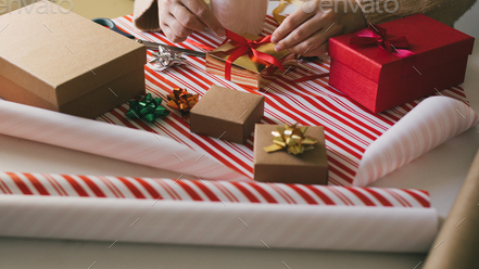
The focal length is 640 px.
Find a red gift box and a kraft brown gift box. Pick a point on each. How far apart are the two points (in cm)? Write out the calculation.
Red gift box: pixel (396, 71), depth ≈ 74.1 cm
Kraft brown gift box: pixel (54, 61), depth ≈ 74.2 cm
Gap across the image ≈ 39.4 cm
Depth gap = 74.2 − 74.1 = 0.1 cm
Distance = √(gap across the image² + depth gap²) = √(39.4² + 0.1²) = 39.4 cm
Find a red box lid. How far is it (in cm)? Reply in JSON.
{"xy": [419, 40], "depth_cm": 78.0}
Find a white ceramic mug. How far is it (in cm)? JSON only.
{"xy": [239, 4], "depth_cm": 88.1}
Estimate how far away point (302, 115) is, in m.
0.761
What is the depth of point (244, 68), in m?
0.822
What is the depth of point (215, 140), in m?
0.721
